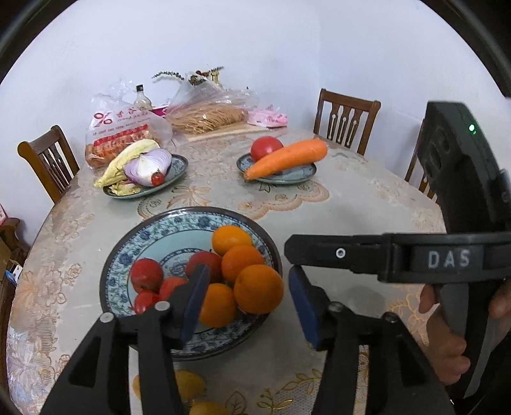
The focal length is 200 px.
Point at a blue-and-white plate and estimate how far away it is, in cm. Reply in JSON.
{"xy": [179, 163], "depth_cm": 36.8}
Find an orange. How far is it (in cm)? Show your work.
Pixel: (258, 286)
Endpoints: (233, 289), (283, 289)
Span in the image = 283 − 233 = 50 px
Physical span ≈ 3.3 cm
Distance = focal length × physical span / span in the image = 200 × 3.3 / 50 = 13.2 cm
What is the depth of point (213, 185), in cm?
31.7
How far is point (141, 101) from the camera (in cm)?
59.9
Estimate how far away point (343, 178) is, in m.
0.345
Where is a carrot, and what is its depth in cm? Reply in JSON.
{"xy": [300, 153], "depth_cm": 31.1}
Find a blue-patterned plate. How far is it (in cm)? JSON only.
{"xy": [169, 238], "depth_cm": 21.1}
